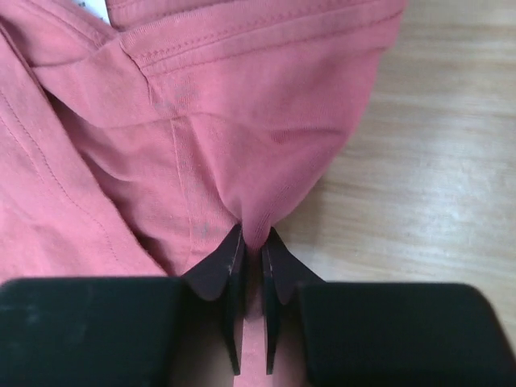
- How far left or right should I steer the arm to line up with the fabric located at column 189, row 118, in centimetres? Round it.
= left 3
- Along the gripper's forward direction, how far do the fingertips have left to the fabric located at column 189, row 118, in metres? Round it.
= 0.03
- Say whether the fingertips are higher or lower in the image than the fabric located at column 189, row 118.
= lower
